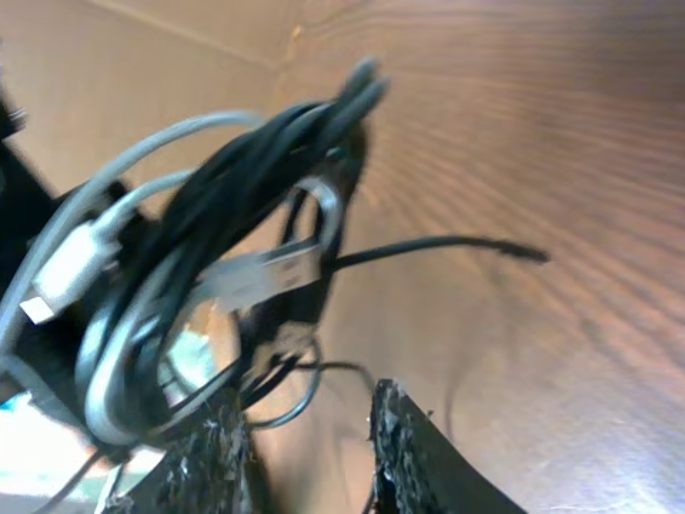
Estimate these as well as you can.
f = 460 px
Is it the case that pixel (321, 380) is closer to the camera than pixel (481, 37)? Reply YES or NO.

NO

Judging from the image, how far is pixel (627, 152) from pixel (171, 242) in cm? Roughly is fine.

About 26 cm

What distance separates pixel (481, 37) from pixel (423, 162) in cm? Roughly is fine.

About 11 cm

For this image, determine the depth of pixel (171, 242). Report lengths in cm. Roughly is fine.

About 10 cm

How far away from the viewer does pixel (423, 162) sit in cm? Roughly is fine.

About 44 cm

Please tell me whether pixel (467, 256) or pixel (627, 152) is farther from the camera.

Pixel (467, 256)

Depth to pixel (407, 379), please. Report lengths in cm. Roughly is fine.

About 40 cm

